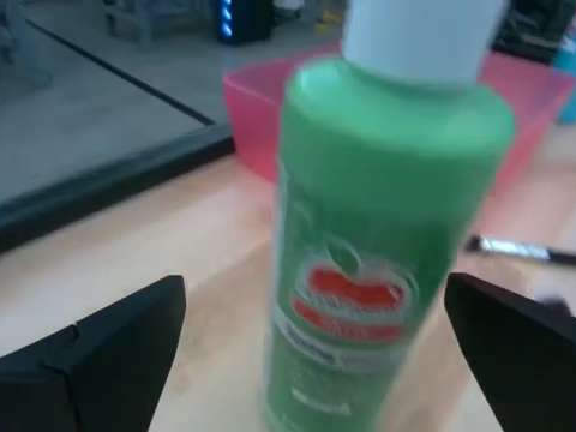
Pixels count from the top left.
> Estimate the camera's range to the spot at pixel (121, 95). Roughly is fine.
96 inches
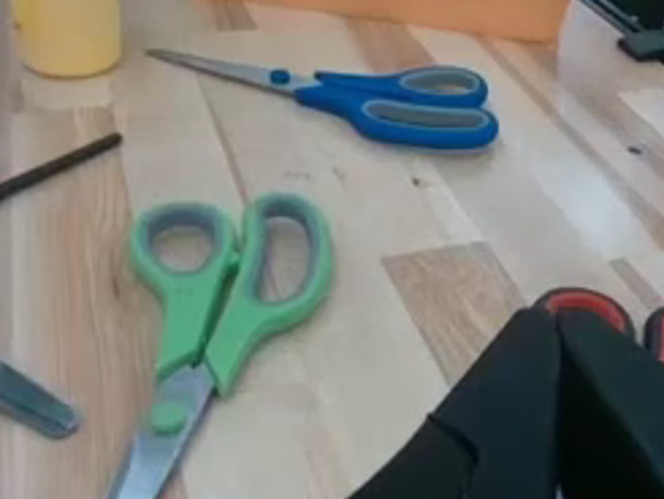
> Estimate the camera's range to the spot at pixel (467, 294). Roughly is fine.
13 inches
